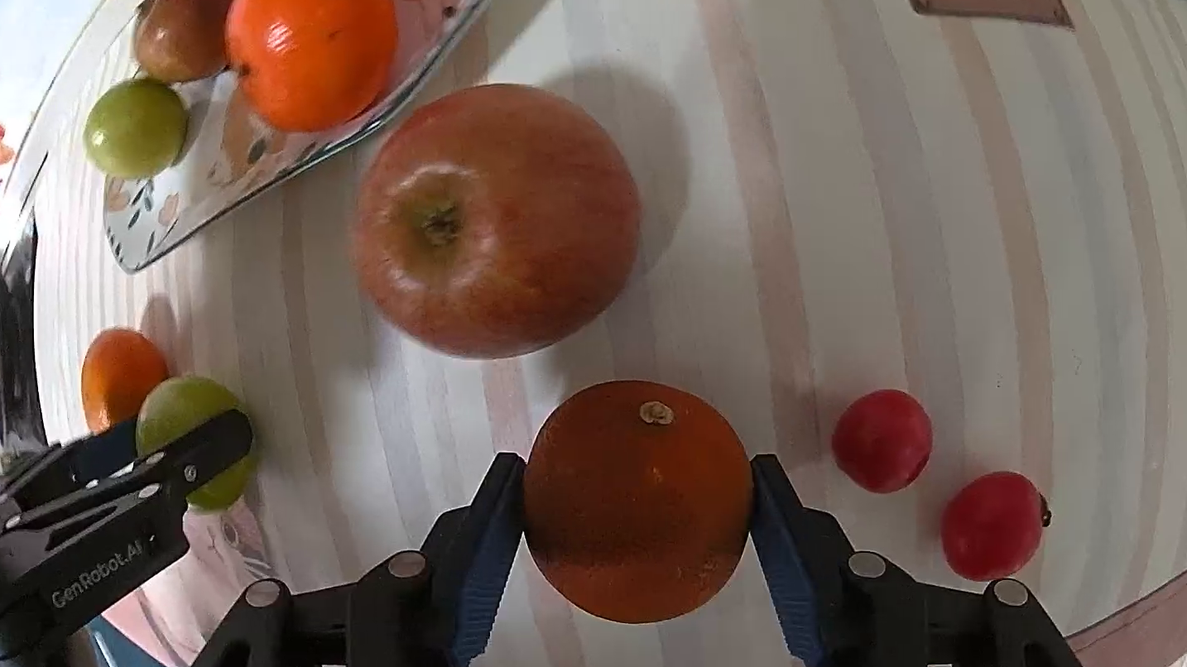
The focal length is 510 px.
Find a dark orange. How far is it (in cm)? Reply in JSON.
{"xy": [636, 480], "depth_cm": 9.1}
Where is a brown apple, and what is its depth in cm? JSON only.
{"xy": [497, 207], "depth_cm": 8.4}
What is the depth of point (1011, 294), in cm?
11.9
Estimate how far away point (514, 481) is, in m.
0.104
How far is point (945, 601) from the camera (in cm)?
6.4
